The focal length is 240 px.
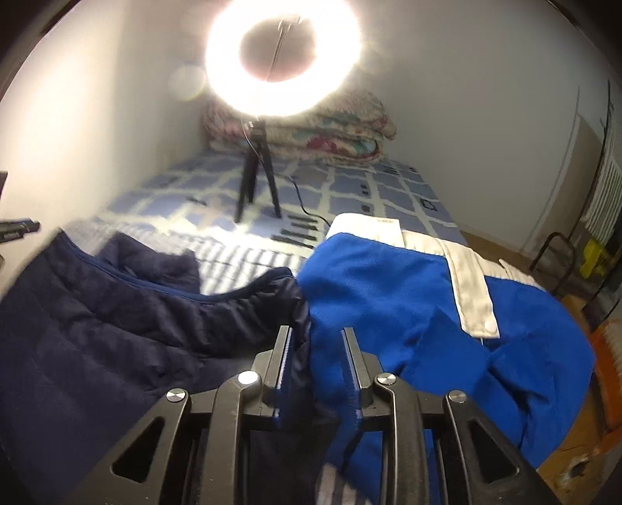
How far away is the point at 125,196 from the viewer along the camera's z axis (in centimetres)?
49.0

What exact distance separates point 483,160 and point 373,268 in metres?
1.52

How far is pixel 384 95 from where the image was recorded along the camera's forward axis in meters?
1.01

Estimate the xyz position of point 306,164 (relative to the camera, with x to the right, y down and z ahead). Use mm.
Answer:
(-23, -375, 818)

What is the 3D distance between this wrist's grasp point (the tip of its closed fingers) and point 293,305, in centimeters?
5.3

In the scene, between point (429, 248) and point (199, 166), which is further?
point (199, 166)

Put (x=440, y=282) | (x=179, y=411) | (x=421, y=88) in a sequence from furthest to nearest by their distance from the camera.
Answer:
(x=421, y=88) > (x=440, y=282) > (x=179, y=411)

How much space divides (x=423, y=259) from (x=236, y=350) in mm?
205

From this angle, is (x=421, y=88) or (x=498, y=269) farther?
(x=421, y=88)

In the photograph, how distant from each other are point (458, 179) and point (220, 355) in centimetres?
158.6

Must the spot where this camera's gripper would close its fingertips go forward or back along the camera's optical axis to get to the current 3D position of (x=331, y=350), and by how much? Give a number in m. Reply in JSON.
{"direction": "forward", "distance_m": 0.032}

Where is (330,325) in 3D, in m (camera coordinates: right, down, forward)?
(0.013, 0.043, 0.175)

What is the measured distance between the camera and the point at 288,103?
32.3cm

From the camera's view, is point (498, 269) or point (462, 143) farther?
point (462, 143)

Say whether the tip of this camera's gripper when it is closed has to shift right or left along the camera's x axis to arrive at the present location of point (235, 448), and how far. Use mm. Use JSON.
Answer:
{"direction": "left", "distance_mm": 20}

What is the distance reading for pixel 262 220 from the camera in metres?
0.48

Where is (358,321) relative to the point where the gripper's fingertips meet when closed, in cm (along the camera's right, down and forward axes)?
(3.4, 0.5, 5.0)

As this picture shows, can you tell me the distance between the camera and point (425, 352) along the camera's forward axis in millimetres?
156

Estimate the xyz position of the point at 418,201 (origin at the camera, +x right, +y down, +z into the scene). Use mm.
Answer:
(360, -224, 733)

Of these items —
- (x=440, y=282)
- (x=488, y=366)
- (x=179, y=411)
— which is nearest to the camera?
(x=179, y=411)

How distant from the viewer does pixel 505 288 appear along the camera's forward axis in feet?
0.71

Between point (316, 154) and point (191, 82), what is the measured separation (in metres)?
0.56

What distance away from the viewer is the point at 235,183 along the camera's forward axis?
1.978 ft

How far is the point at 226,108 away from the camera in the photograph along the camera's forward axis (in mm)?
730

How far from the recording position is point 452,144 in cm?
110.2

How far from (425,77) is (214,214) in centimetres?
130.8

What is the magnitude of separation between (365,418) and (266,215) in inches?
18.75
